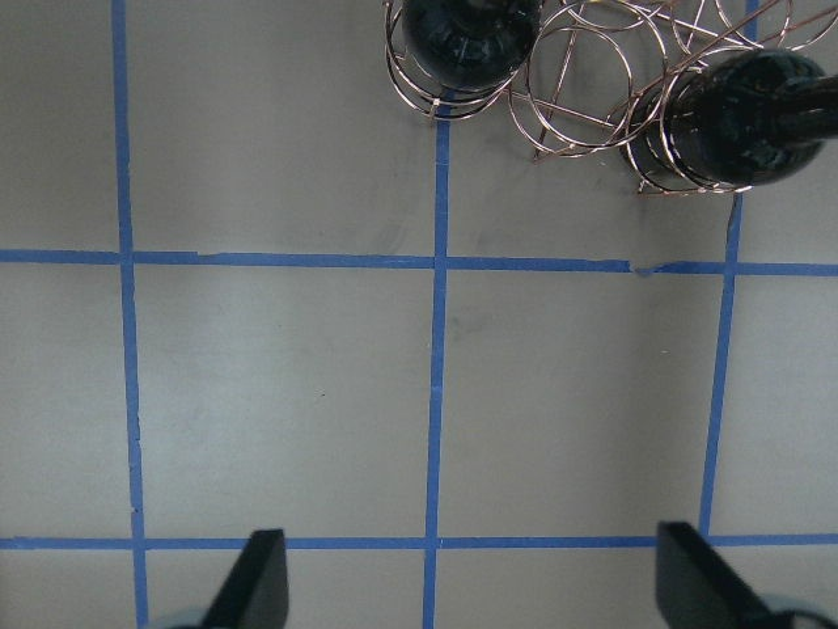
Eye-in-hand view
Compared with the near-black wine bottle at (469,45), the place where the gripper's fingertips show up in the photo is lower.
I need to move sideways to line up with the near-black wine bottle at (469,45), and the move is 10 mm right.
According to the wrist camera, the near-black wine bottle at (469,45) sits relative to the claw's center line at 176 mm up.
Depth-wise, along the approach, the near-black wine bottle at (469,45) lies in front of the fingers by 149 mm.
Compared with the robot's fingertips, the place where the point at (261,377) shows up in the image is higher.
